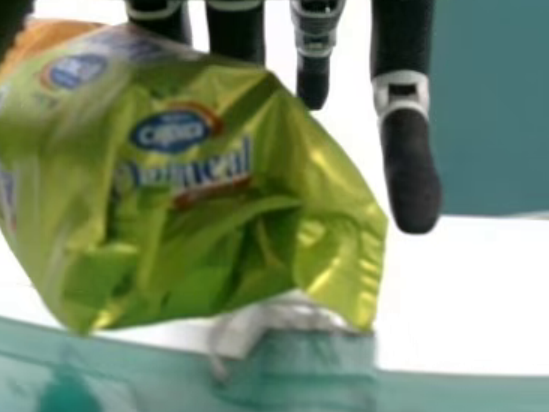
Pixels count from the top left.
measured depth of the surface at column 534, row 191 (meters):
0.436
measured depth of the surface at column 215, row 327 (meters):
0.381
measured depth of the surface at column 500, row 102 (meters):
0.435
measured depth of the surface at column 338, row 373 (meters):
0.348
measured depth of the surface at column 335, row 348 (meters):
0.393
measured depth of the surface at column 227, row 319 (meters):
0.377
